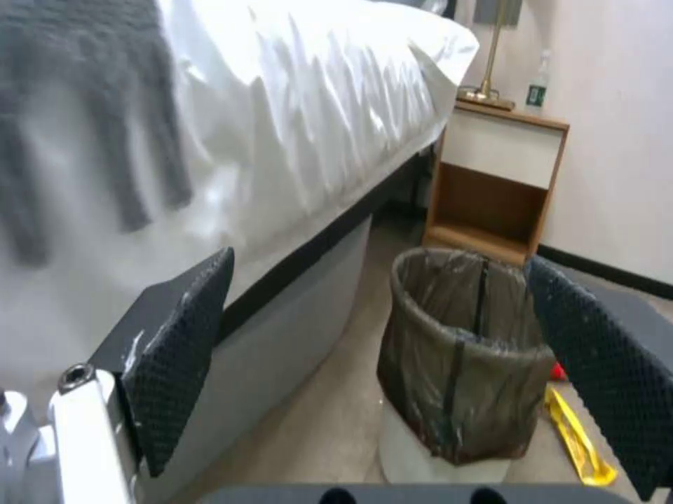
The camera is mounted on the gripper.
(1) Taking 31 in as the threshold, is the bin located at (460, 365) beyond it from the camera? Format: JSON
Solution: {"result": false}
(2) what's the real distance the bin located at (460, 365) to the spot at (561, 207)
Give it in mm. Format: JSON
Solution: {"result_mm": 1232}
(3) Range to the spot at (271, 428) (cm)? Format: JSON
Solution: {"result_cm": 59.4}
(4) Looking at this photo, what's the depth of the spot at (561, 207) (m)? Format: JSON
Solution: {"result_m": 1.344}
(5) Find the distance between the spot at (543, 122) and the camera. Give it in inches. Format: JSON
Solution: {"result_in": 40.6}
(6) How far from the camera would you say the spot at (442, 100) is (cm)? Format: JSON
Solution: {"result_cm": 96.6}
